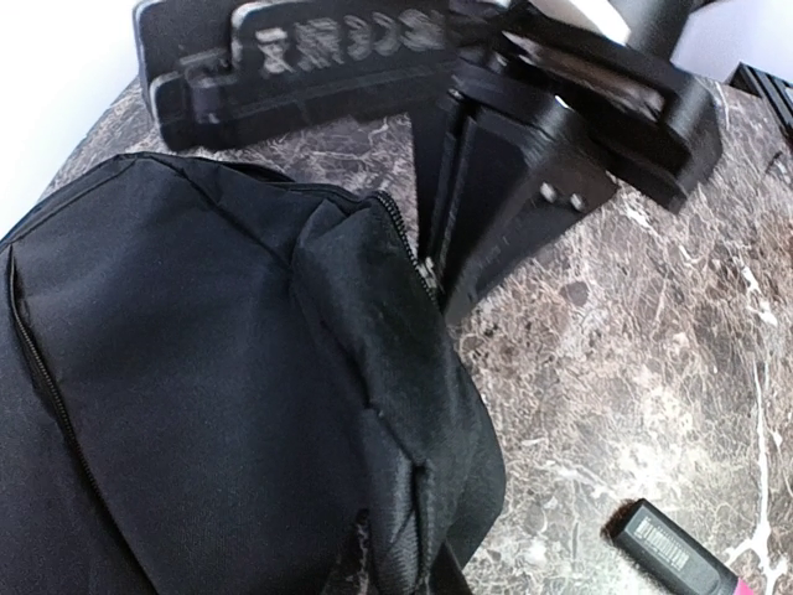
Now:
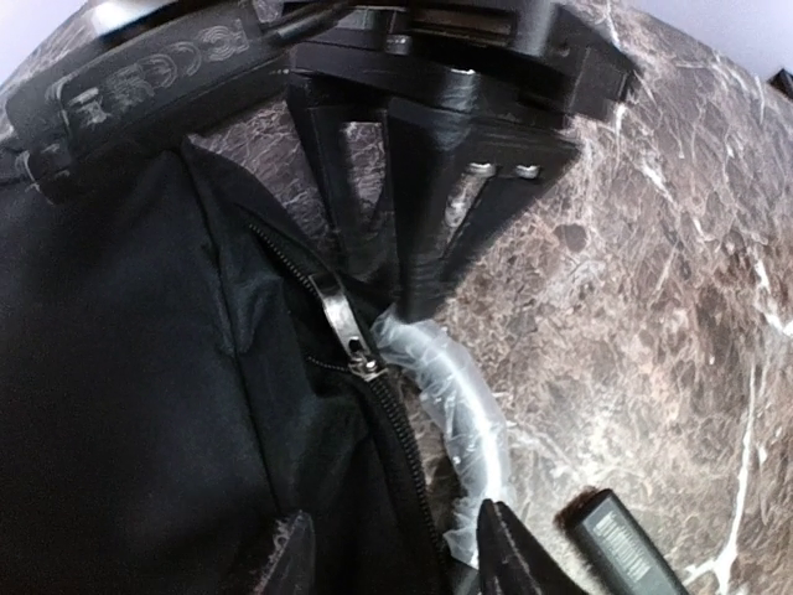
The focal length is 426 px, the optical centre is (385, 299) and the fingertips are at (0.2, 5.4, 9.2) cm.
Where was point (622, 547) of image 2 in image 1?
[662, 543]
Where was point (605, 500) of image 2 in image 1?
[640, 508]
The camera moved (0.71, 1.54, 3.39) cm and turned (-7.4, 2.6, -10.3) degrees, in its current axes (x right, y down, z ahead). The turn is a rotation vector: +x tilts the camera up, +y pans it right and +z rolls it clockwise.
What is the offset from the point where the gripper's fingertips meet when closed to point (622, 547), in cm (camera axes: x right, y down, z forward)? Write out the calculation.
Same point in image 1: (662, 543)
Lens distortion: too large to triangulate
Depth ~ 12.4 cm
Right of the camera ~ 8.9 cm
Down from the camera ~ 9.3 cm
From the fingertips = (right, down, depth) - fingertips = (8.9, 9.3, 12.4) - (0.2, 5.4, 9.2) = (8.7, 3.9, 3.2) cm
Would the fingertips close on that exact spot? no
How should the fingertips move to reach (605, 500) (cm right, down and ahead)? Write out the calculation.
Same point in image 1: (640, 508)
Lens distortion: too large to triangulate
Depth ~ 13.3 cm
Right of the camera ~ 8.3 cm
Down from the camera ~ 7.5 cm
From the fingertips = (right, down, depth) - fingertips = (8.3, 7.5, 13.3) - (0.2, 5.4, 9.2) = (8.1, 2.1, 4.1) cm
Would the fingertips close on that exact spot? no
